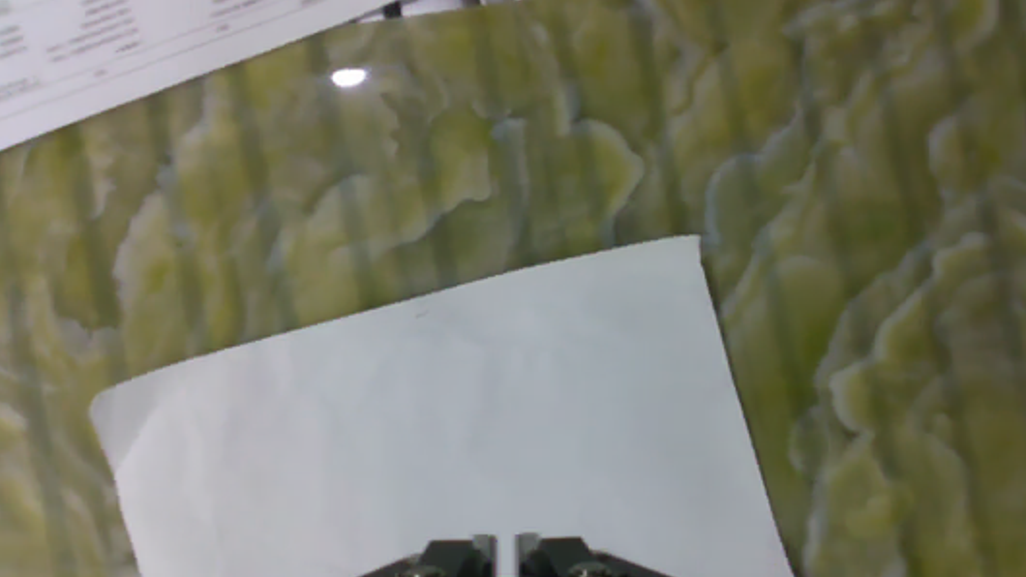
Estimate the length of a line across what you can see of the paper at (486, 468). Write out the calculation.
Actual span ≈ 29.5 cm
Opposite edges: (136, 549), (740, 410)
Span in the image = sqrt((740 - 136)^2 + (549 - 410)^2) = 620 px
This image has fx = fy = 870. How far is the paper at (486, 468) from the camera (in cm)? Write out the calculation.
Distance from the camera = focal length * actual span / span in the image = 870 * 29.5 / 620 = 41.4 cm
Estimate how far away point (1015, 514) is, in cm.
45.0
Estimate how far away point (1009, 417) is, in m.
0.45
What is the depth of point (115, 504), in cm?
40.8
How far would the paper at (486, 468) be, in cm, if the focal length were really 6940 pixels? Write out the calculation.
Distance from the camera = focal length * actual span / span in the image = 6940 * 29.5 / 620 = 330.2 cm
